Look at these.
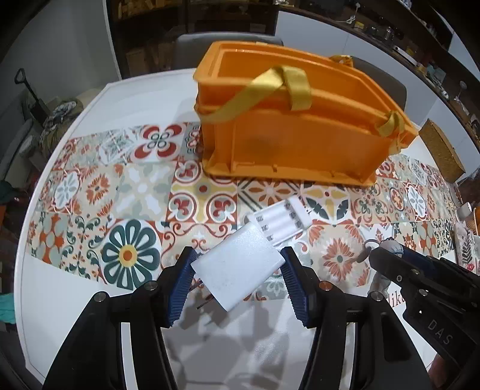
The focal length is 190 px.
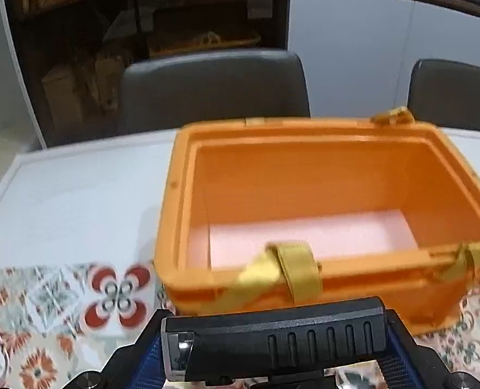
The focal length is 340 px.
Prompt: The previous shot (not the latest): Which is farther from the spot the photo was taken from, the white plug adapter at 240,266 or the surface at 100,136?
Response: The surface at 100,136.

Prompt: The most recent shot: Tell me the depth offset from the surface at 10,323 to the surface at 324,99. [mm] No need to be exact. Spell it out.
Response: Six hundred eighty-five millimetres.

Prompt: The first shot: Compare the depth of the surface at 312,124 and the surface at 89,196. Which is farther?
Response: The surface at 89,196.

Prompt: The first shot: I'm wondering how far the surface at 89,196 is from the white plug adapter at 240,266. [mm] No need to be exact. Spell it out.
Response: Two hundred eighty-three millimetres.

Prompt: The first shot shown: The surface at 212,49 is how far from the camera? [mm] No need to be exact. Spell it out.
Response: One hundred eighty-nine millimetres.

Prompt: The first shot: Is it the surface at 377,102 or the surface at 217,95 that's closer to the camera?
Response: The surface at 217,95.

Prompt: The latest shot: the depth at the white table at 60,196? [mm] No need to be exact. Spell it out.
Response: Five hundred two millimetres.

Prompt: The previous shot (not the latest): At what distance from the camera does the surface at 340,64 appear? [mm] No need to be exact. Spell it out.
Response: Two hundred twenty-seven millimetres.

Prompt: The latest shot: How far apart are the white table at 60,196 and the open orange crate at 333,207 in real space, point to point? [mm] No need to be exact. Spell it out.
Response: Four hundred twenty-seven millimetres.

